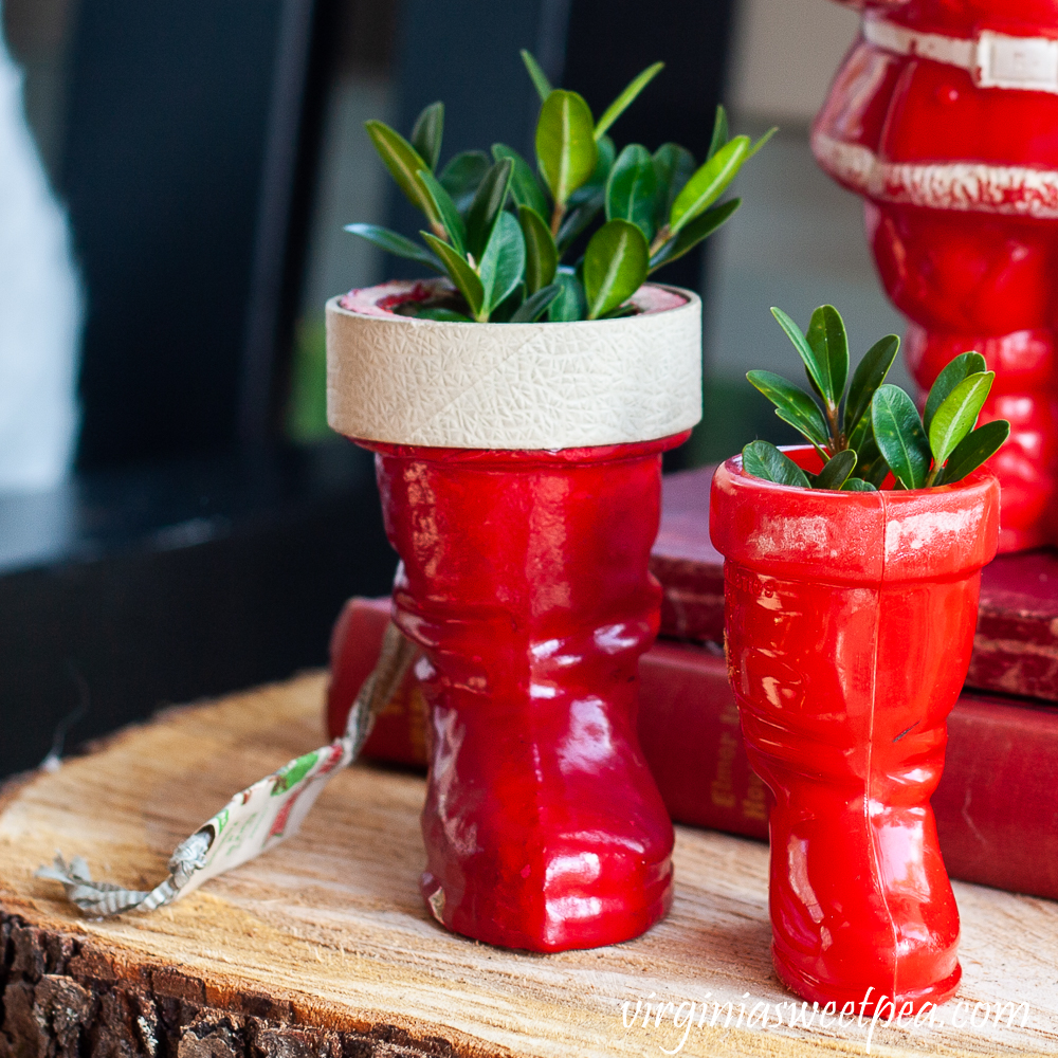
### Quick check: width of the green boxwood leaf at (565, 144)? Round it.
1 cm

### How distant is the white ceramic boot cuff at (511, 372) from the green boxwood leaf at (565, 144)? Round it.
5 cm

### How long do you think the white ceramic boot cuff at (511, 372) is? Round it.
6 cm

